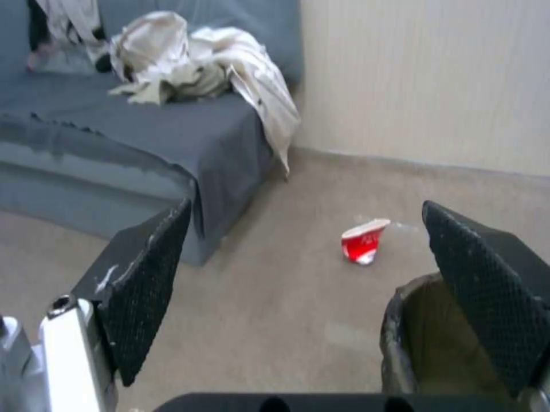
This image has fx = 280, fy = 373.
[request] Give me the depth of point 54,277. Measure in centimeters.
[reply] 77.8 cm.
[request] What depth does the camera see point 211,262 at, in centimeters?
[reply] Looks like 82.7 cm.
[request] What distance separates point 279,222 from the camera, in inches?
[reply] That's 38.1 in.
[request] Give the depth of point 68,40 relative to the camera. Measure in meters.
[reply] I'd estimate 1.318 m.
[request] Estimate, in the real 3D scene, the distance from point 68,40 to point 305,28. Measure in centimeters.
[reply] ~111.9 cm
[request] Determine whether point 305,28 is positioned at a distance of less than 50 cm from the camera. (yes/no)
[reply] No
